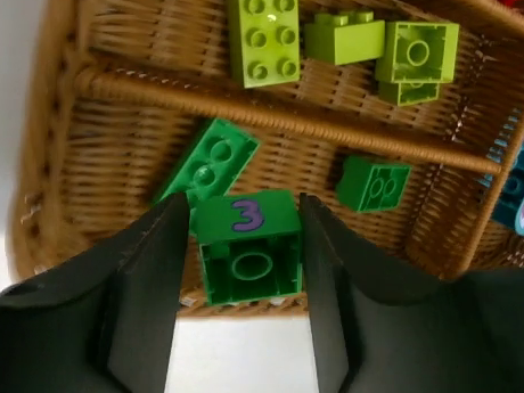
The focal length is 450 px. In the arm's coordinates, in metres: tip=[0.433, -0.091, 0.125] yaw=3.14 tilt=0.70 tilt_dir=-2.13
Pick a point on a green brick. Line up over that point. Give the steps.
Green brick: at (251, 267)
Going straight down, the gripper lands at: (241, 202)
Offset right in the picture ≈ -0.003 m
Offset up in the picture ≈ -0.016 m
Picture right, in the arm's axes = (cos(yaw), sin(yaw)) = (cos(3.14), sin(3.14)) = (-1.000, 0.002)
Picture up, in the arm's axes = (-sin(yaw), cos(yaw)) = (-0.002, -1.000)
Move = offset right * picture right + offset up * picture up = -0.003 * (-1.000, 0.002) + (-0.016) * (-0.002, -1.000) = (0.003, 0.016) m
Target = tip + move = (0.433, -0.091) + (0.003, 0.016) = (0.436, -0.075) m
Distance to move = sqrt(0.003^2 + 0.016^2) = 0.016 m
Lined up before the move (within 0.02 m)? 0.016 < 0.02, so yes
